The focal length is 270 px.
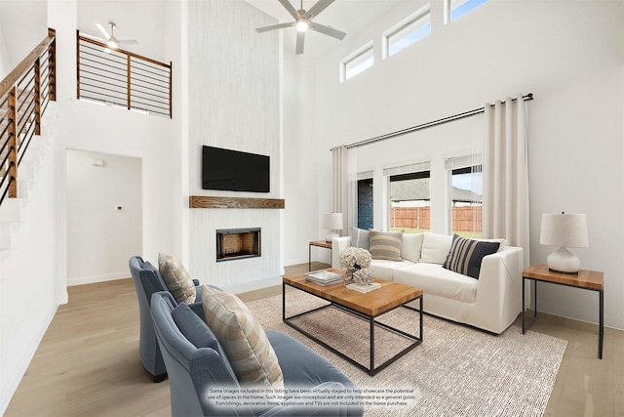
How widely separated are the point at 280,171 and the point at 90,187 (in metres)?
3.16

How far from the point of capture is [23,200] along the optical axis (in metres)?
1.93

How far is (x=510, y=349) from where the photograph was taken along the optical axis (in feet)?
7.55

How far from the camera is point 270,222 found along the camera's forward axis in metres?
4.91

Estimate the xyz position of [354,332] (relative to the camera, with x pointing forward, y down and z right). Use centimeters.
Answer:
(259, 120, 41)

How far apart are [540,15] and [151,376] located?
531 centimetres

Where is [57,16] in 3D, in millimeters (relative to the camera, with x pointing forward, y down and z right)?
(3342, -2389, -3171)

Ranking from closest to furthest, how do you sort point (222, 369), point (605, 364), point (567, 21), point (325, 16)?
1. point (222, 369)
2. point (605, 364)
3. point (567, 21)
4. point (325, 16)

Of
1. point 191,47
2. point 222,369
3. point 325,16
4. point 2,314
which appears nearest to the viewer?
point 222,369

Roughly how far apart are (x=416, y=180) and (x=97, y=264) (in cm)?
554

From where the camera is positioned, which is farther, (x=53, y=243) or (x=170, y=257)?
(x=53, y=243)

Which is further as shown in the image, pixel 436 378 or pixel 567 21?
pixel 567 21

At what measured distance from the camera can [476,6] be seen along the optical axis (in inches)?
147

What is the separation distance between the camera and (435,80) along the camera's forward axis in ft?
13.4

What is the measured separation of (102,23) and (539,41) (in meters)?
6.71

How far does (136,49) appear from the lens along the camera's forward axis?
5234 mm

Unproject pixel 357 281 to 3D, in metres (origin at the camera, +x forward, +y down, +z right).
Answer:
(2.54, 0.69, 0.43)

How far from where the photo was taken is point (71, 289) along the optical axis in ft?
13.3

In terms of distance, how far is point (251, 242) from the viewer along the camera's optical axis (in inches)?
188

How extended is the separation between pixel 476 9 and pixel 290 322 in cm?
470

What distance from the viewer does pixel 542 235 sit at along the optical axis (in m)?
2.62

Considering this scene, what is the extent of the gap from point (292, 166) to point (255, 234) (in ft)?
6.33

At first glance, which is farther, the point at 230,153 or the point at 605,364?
the point at 230,153
